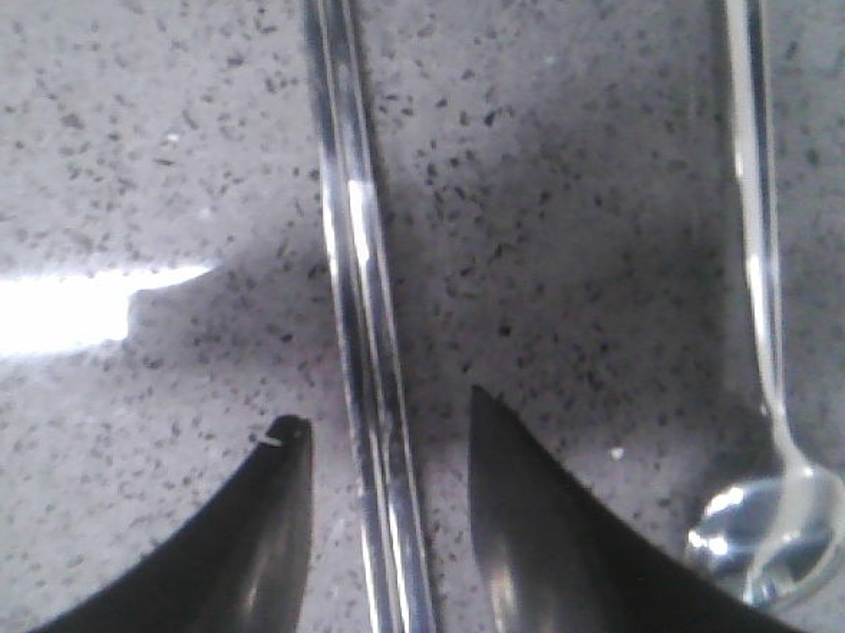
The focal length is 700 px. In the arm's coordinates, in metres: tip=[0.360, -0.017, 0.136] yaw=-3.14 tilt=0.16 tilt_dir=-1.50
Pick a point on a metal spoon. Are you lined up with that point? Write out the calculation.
Metal spoon: at (773, 504)
Going straight down, the gripper lands at: (399, 404)
Gap right in the image ≈ 0.079 m
Gap up in the image ≈ -0.025 m
Image right, in the arm's axes = (cos(yaw), sin(yaw)) = (cos(-3.14), sin(-3.14)) = (-1.000, -0.002)
Image up, in the arm's axes = (-sin(yaw), cos(yaw)) = (0.002, -1.000)
Move = gap right × image right + gap up × image up = 0.079 × (-1.000, -0.002) + (-0.025) × (0.002, -1.000) = (-0.079, 0.025) m
New position = tip + move = (0.360, -0.017) + (-0.079, 0.025) = (0.281, 0.008) m
Distance to move = √((-0.079)² + 0.025²) = 0.083 m
Lined up (within 0.02 m)? 0.083 ≥ 0.02, so no
